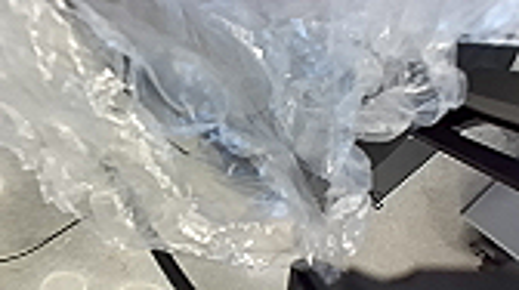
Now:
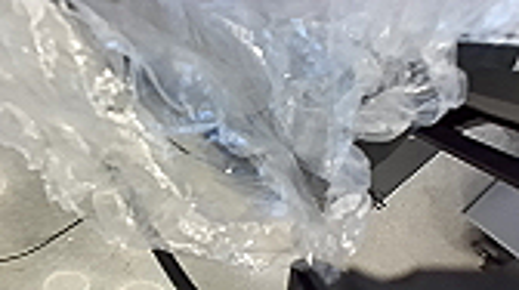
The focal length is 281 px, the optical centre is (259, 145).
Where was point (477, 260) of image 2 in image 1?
[474, 260]
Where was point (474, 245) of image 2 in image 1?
[471, 245]
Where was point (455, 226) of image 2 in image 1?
[453, 227]
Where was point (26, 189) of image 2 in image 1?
[23, 190]
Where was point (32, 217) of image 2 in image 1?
[29, 217]
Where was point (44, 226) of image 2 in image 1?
[42, 227]
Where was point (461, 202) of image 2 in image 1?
[459, 202]
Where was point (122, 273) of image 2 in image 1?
[119, 273]
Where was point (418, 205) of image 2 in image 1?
[416, 205]
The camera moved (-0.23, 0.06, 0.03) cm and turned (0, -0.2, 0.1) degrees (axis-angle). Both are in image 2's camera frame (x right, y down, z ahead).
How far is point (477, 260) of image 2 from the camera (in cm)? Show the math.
Same point in image 1: (474, 260)
Lens distortion: small
With the camera's turn undone = (474, 260) rotated by (0, 0.2, -0.1) degrees = (476, 260)
Disparity in x = 476 - 477 = -1 px, too small to triangulate
Depth ≈ 143.5 cm
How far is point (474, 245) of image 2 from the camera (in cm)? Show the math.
Same point in image 1: (471, 245)
Lens distortion: small
With the camera's turn undone = (471, 245) rotated by (0, 0.2, -0.1) degrees = (473, 245)
Disparity in x = 473 - 474 = -1 px, too small to triangulate
Depth ≈ 137.4 cm
